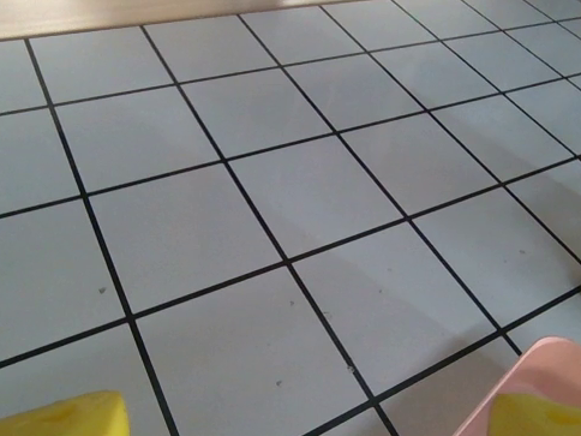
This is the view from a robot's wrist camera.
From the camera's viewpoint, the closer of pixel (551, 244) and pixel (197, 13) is pixel (551, 244).
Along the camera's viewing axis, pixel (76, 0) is 425 mm out.
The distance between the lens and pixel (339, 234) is 324 mm.
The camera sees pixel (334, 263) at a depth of 308 mm.
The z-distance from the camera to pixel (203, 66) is 431 mm.
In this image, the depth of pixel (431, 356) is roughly 272 mm.
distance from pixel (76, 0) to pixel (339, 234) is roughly 314 mm
